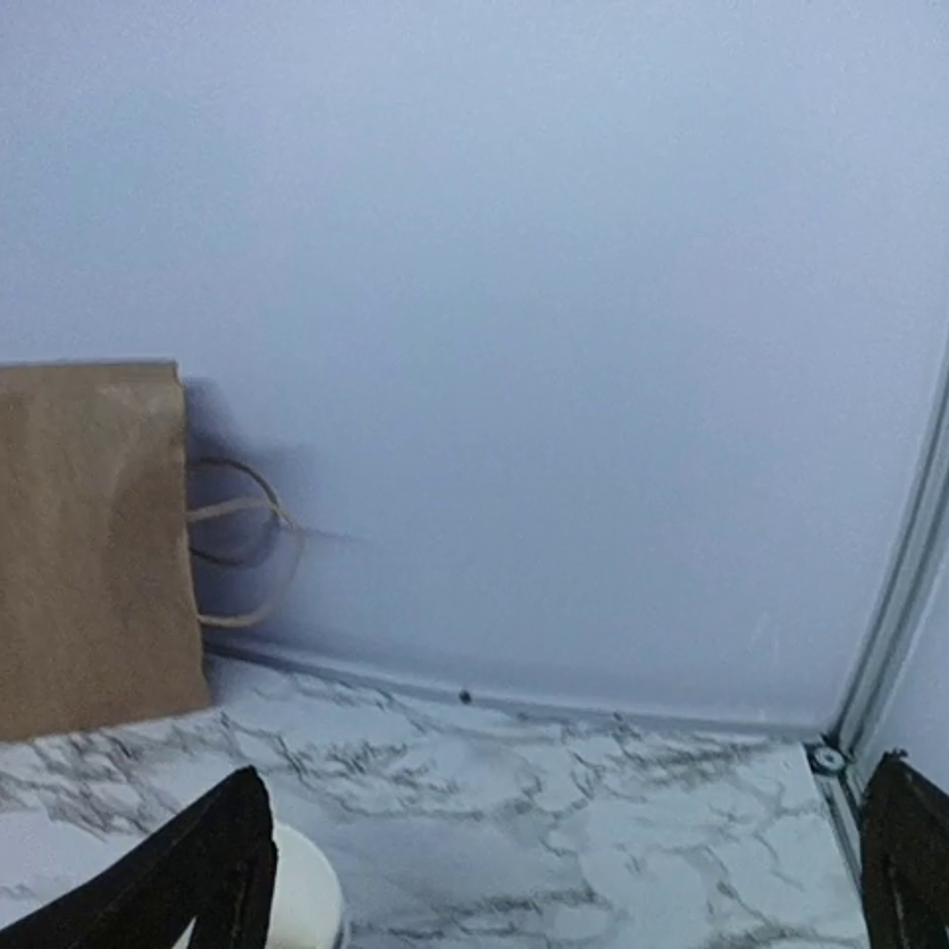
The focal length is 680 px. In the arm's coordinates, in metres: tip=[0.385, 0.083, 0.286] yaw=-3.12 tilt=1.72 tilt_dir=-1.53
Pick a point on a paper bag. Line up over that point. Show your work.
Paper bag: at (70, 602)
Going straight down, the gripper lands: below the image
Error right in the image ≈ -0.312 m
Error up in the image ≈ 0.252 m
Image right, in the arm's axes = (cos(yaw), sin(yaw)) = (cos(-3.12), sin(-3.12)) = (-1.000, -0.022)
Image up, in the arm's axes = (-sin(yaw), cos(yaw)) = (0.022, -1.000)
Move = error right × image right + error up × image up = -0.312 × (-1.000, -0.022) + 0.252 × (0.022, -1.000) = (0.318, -0.245) m
Goal = tip + move = (0.385, 0.083) + (0.318, -0.245) = (0.703, -0.162) m
Distance to move = √(0.318² + (-0.245)²) = 0.401 m
Already lined up (within 0.02 m)? 0.401 ≥ 0.02, so no
